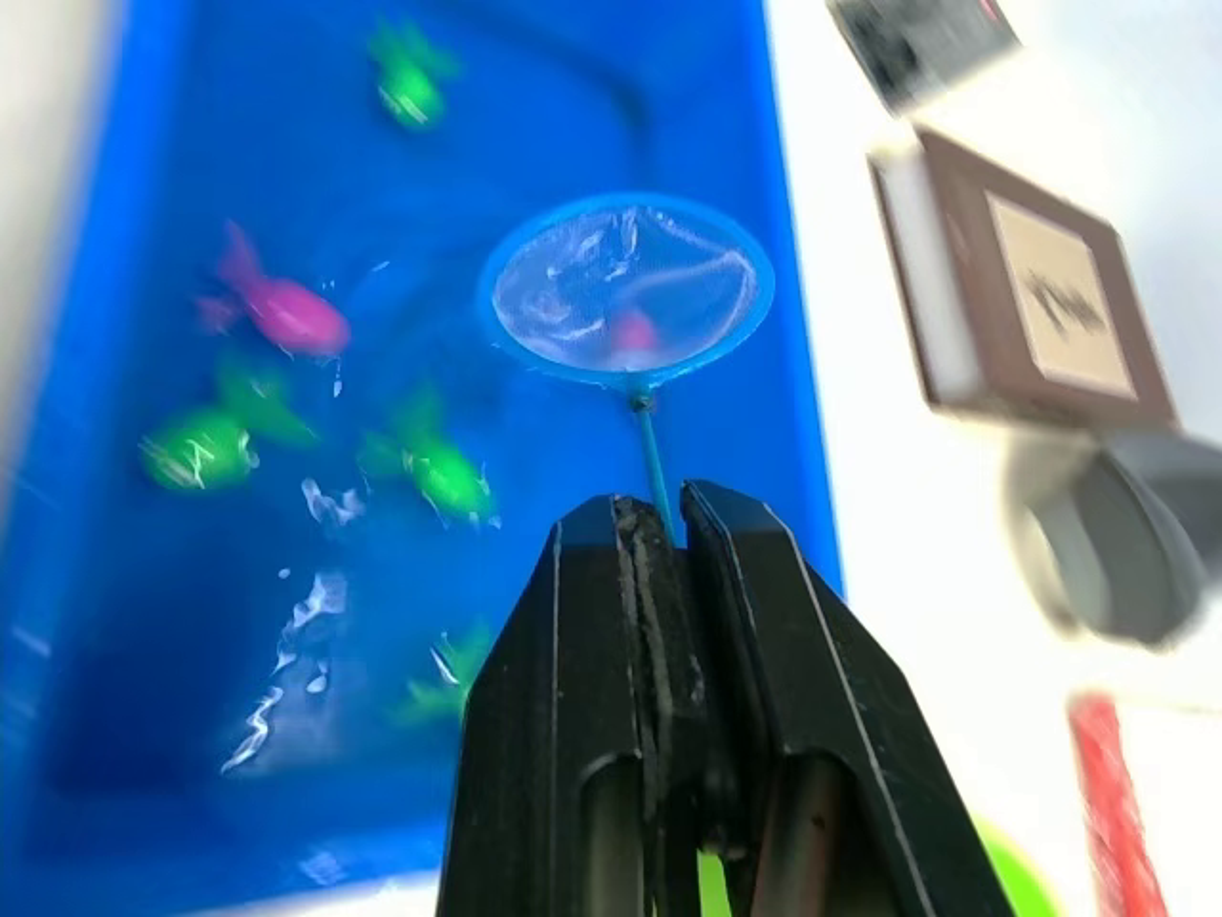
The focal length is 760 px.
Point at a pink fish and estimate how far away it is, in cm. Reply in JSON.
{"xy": [294, 316], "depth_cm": 19.7}
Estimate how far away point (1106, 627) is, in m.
0.442
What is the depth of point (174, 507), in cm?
17.4
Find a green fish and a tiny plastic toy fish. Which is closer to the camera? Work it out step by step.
Green fish: pixel (201, 453), depth: about 17.9 cm
Tiny plastic toy fish: pixel (409, 65), depth: about 25.1 cm
Comparison: 17.9 < 25.1
Answer: green fish
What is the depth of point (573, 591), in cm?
6.9
